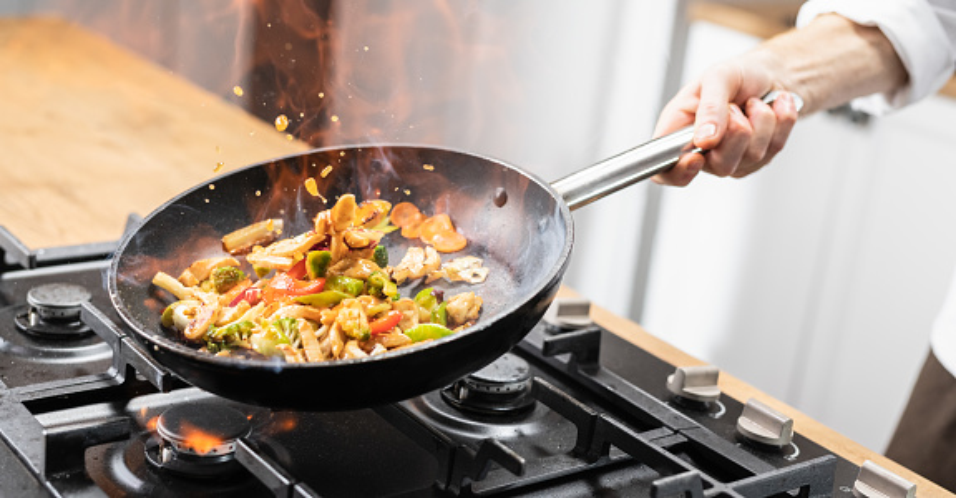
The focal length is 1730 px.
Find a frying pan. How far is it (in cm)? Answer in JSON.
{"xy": [392, 175], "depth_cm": 119.3}
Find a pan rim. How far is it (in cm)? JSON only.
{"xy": [279, 366], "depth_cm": 94.2}
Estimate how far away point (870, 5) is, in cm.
138.2
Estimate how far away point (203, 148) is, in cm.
158.8
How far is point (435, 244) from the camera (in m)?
1.18
